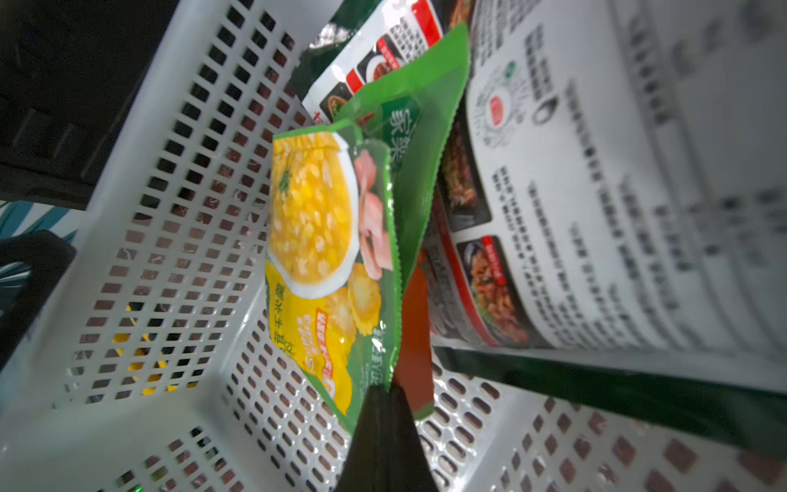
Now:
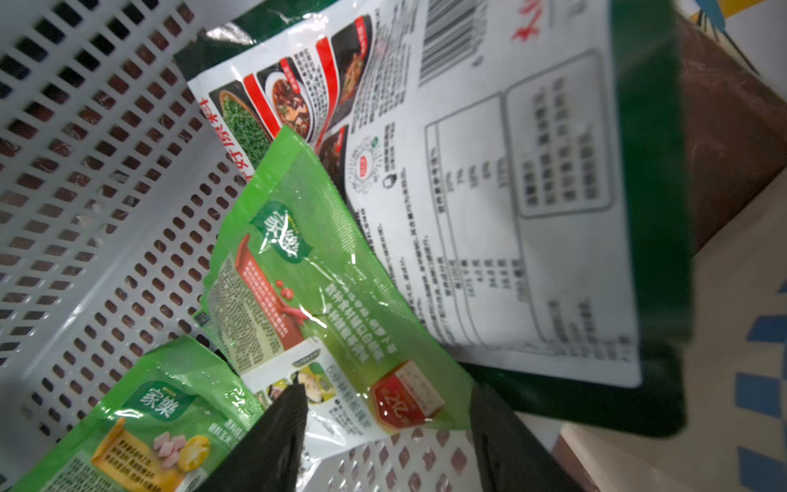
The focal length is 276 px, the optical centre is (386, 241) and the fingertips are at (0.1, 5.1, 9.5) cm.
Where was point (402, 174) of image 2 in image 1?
[569, 92]
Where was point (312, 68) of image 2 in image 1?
[410, 36]
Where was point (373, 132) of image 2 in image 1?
[505, 58]
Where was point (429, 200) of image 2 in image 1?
[631, 111]
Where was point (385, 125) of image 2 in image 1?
[524, 38]
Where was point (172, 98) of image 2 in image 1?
[287, 124]
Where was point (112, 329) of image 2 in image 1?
[269, 334]
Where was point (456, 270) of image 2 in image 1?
[708, 221]
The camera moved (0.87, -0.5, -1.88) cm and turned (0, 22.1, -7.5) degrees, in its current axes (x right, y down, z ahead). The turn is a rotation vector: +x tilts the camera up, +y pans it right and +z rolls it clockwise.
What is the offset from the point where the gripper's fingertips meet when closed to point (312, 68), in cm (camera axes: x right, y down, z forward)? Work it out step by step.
Match in image 1: (410, 36)
Lens distortion: small
Without the rotation = (410, 36) rotated by (0, -22.1, 7.5) degrees = (329, 29)
Shift in y = 29 - 68 = -39 px
Pixels from centre = 29 - 241 = -212 px
Depth = (focal length * move down - pixels from centre * move ahead) / shift = (276 * (-0.5) - (-212) * (-1.88)) / (-39) = (-138 - 398.56) / (-39) = -536.56 / (-39) = 13.8 cm
Right of the camera ≈ -3.7 cm
Down from the camera ≈ -8.1 cm
From the fingertips = (right, down, depth) - fingertips = (-3.7, -8.1, 13.8) - (0.1, 5.1, 9.5) = (-3.8, -13.2, 4.3) cm
Would the fingertips close on that exact spot? no
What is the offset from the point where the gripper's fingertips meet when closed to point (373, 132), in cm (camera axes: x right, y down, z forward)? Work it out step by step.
Match in image 1: (505, 58)
Lens distortion: small
Without the rotation = (505, 58) rotated by (0, -22.1, 7.5) degrees = (412, 84)
Shift in y = 84 - 132 = -48 px
Pixels from centre = 84 - 241 = -157 px
Depth = (focal length * move down - pixels from centre * move ahead) / shift = (276 * (-0.5) - (-157) * (-1.88)) / (-48) = (-138 - 295.16) / (-48) = -433.16 / (-48) = 9.0 cm
Right of the camera ≈ -0.4 cm
Down from the camera ≈ -3.3 cm
From the fingertips = (right, down, depth) - fingertips = (-0.4, -3.3, 9.0) - (0.1, 5.1, 9.5) = (-0.5, -8.4, -0.5) cm
Would the fingertips close on that exact spot? no
